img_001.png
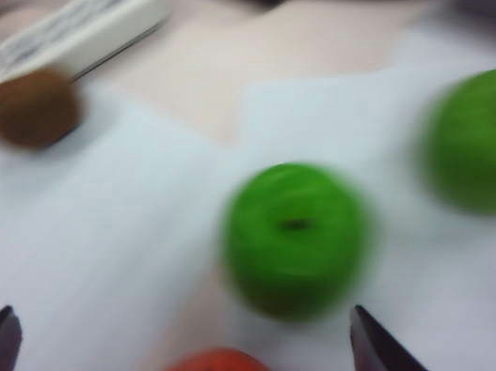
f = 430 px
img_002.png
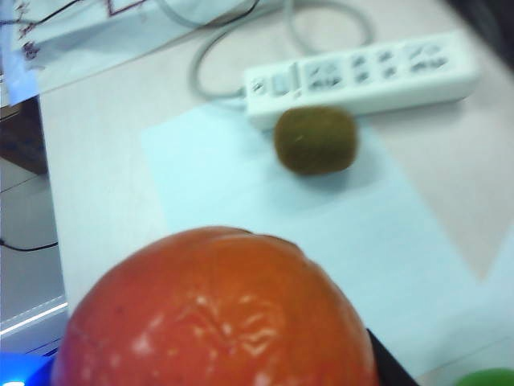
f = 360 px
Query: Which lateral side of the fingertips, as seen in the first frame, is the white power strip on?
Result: left
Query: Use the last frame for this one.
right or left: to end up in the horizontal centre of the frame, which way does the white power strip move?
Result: left
